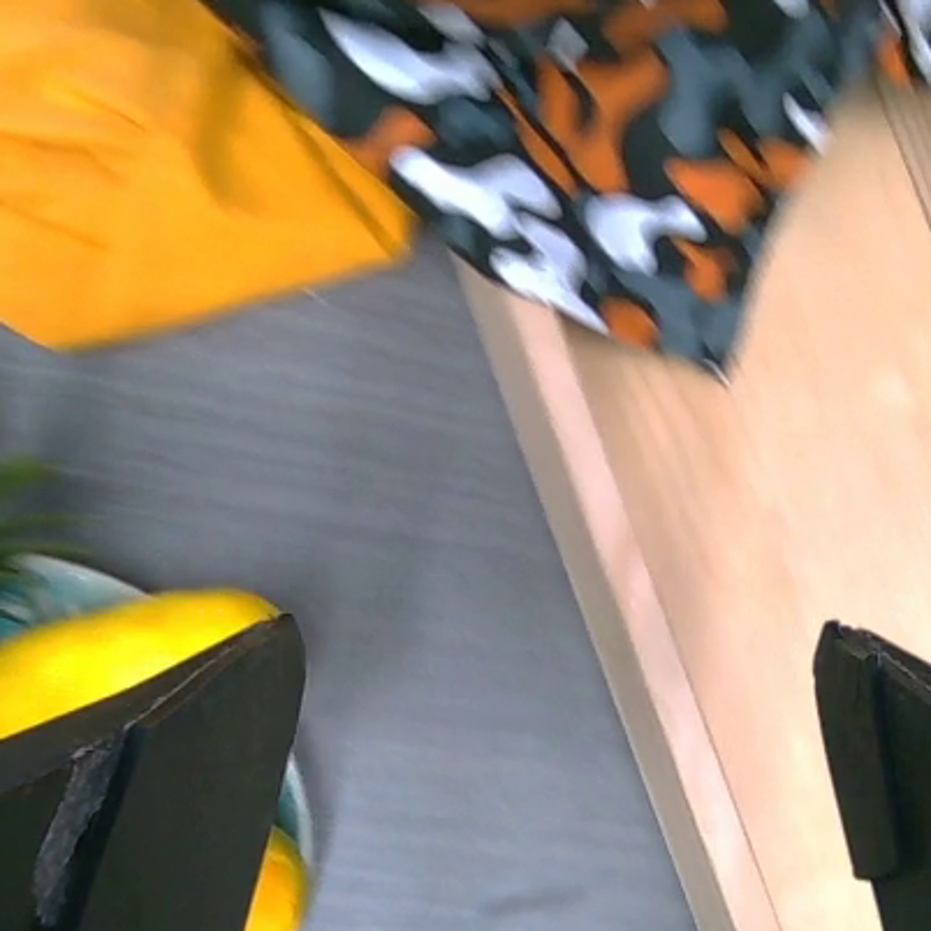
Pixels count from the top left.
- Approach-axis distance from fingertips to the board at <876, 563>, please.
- Still 16.7 centimetres.
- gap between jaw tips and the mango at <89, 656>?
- The fingertips are 17.7 centimetres from the mango at <89, 656>.
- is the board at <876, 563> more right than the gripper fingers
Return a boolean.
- true
